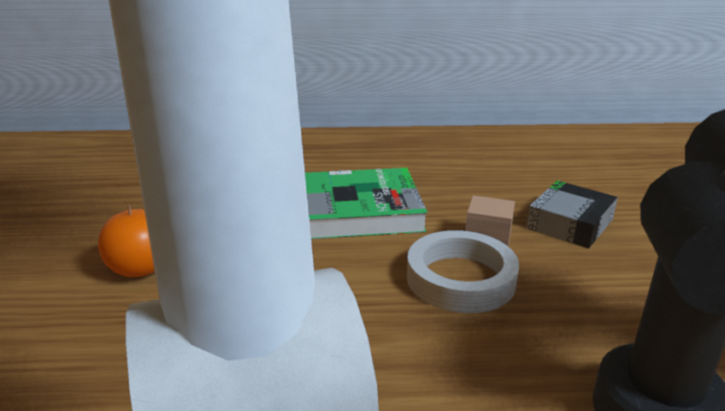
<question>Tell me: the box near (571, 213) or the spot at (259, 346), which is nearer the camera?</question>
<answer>the spot at (259, 346)</answer>
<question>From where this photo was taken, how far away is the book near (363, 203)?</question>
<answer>0.671 m</answer>
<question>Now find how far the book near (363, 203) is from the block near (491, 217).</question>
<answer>0.141 m</answer>
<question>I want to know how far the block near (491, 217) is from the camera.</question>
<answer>0.614 m</answer>
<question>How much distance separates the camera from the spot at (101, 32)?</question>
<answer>0.930 m</answer>
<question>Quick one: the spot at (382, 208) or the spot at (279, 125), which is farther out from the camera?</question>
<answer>the spot at (382, 208)</answer>
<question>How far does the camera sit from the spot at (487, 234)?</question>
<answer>0.623 m</answer>
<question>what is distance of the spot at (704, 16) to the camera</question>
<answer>0.965 m</answer>
